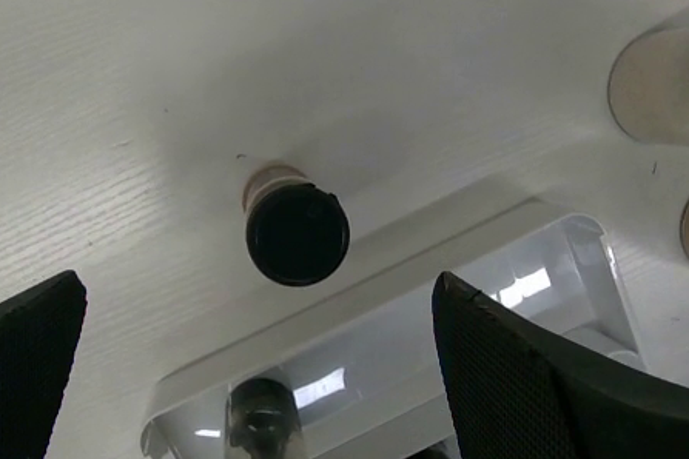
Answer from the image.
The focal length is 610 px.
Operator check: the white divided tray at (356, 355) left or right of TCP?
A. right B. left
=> A
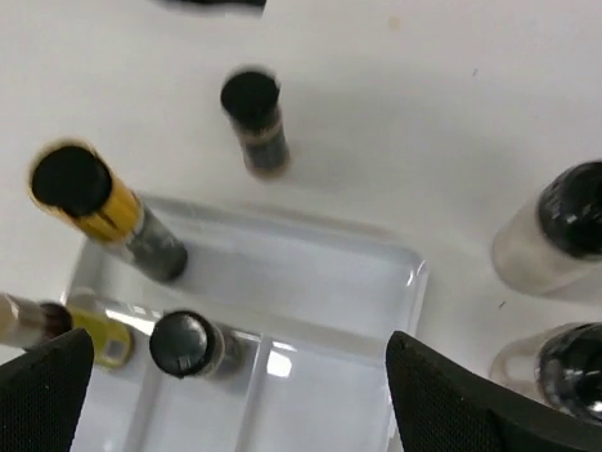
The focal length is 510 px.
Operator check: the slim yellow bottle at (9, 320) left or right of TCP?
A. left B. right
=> A
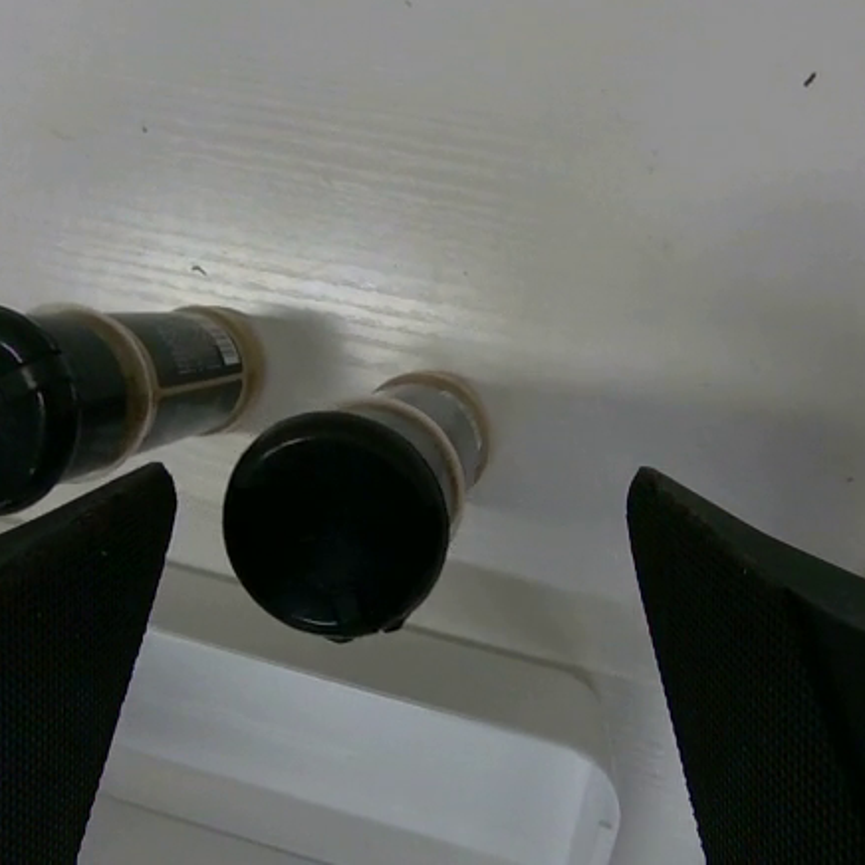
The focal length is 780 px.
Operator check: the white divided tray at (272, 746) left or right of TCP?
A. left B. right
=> A
